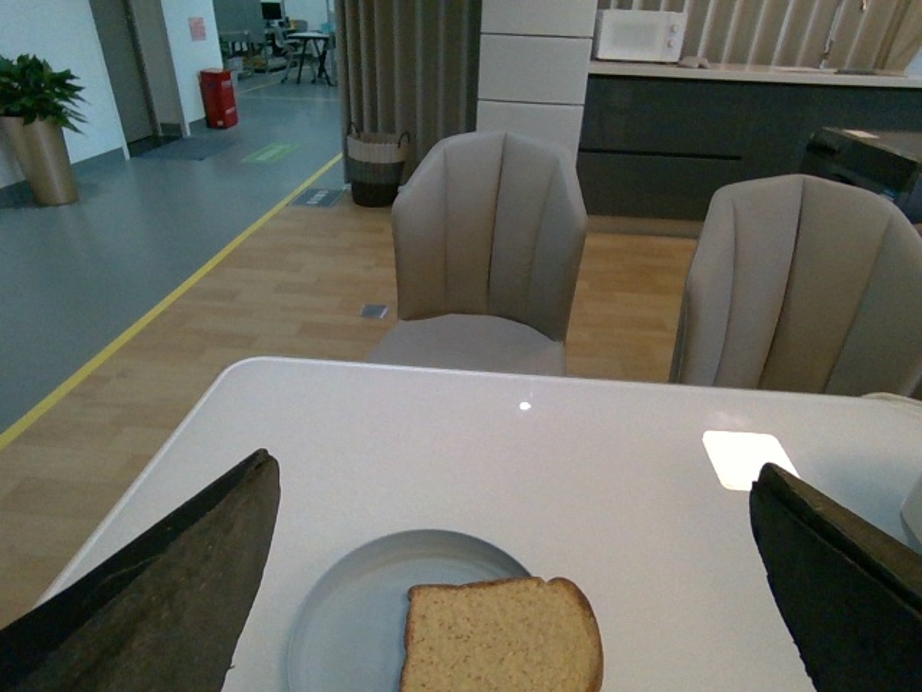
On which side, left or right, of the fingers is the plate seen at column 347, row 635? Tell me briefly.
Left, as far as I can tell.
The plate seen at column 347, row 635 is how far from the camera? Tell me briefly.
Close to 448 millimeters.
Hand frame: the plate seen at column 347, row 635's up/down offset from the tool axis? Tell me briefly.
The plate seen at column 347, row 635 is 345 millimeters down.
